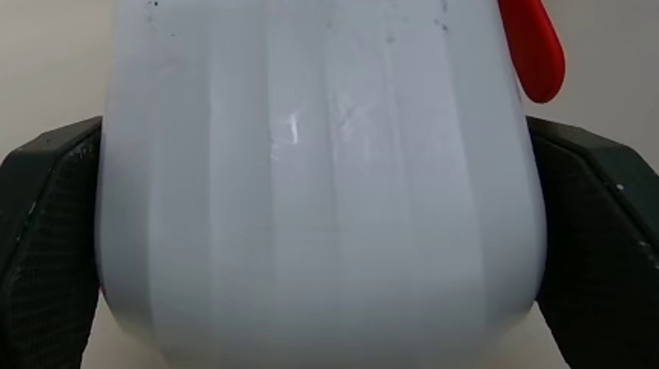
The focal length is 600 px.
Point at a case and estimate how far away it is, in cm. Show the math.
Position in the image: (323, 118)
Edges: (107, 99), (528, 131)
Size in the image = √((528 - 107)² + (131 - 99)²) = 422 px
Real size ≈ 5.8 cm
Distance from the camera = focal length · real size / size in the image = 600 · 5.8 / 422 = 8.2 cm
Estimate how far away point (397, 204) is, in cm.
7.0
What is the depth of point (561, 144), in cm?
8.1
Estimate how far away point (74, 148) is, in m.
0.08
